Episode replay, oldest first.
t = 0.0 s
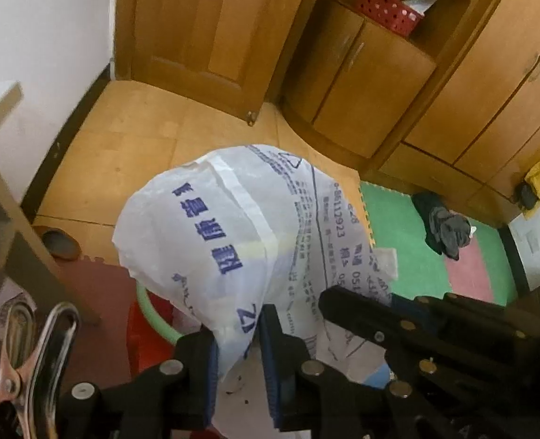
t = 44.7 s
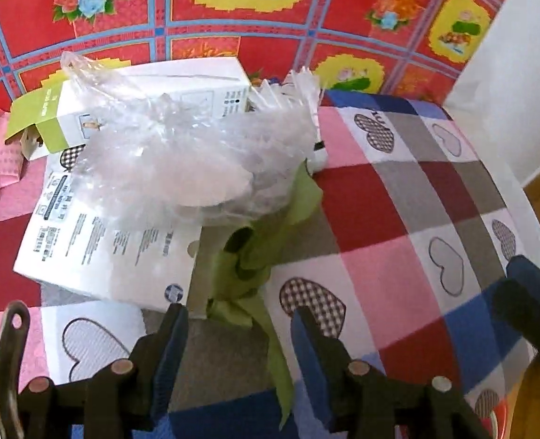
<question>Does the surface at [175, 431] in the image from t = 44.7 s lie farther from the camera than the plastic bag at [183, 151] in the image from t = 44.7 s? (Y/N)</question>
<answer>N</answer>
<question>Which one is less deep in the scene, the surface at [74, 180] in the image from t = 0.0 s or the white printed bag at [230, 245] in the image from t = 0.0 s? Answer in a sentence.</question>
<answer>That would be the white printed bag at [230, 245] in the image from t = 0.0 s.</answer>
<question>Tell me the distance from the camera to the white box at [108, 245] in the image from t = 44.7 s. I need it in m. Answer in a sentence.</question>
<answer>Its depth is about 0.143 m.</answer>
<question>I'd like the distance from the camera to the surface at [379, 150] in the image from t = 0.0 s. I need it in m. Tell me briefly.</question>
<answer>About 1.356 m.</answer>
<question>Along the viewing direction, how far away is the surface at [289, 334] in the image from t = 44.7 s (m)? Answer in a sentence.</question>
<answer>The surface at [289, 334] in the image from t = 44.7 s sits about 0.172 m away.</answer>
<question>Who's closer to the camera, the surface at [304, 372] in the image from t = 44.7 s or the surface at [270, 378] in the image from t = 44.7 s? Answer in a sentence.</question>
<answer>The surface at [304, 372] in the image from t = 44.7 s is in front.</answer>
